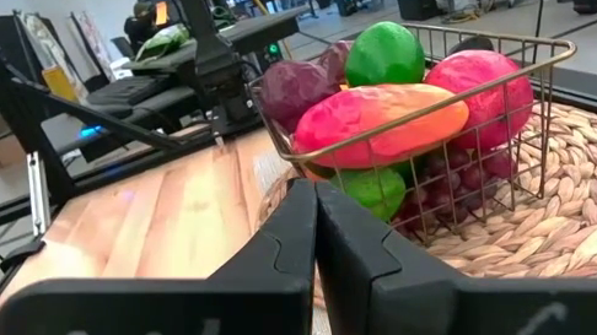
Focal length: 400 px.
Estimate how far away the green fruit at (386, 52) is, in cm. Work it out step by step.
Actual size ≈ 6.2 cm
Edge pixels: (349, 55), (423, 51)
Apparent size = √((423 − 349)² + (55 − 51)²) = 74 px
Distance = focal length × actual size ÷ apparent size = 400 × 6.2 ÷ 74 = 33.5 cm
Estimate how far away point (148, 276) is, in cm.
43.5
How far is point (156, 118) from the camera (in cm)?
95.2
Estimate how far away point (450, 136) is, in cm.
28.2
